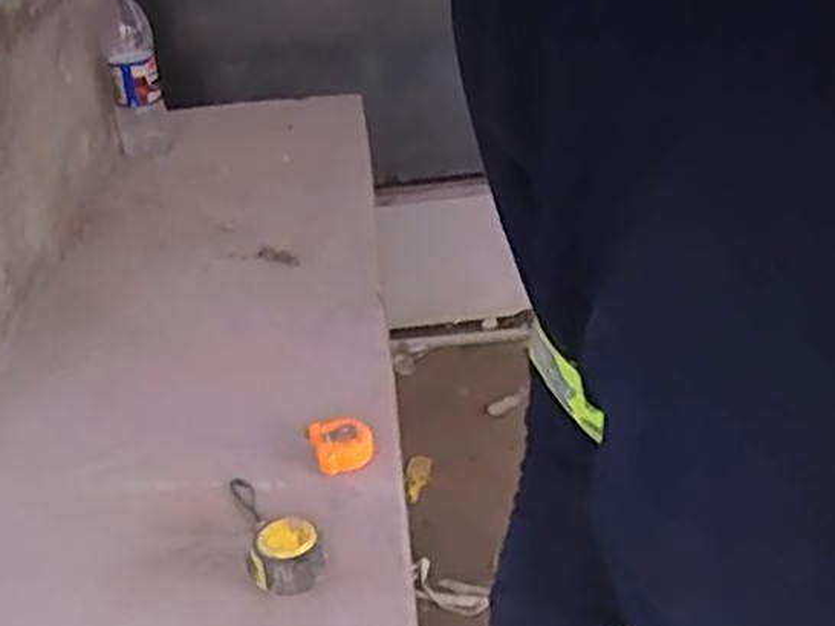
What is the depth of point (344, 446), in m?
0.95
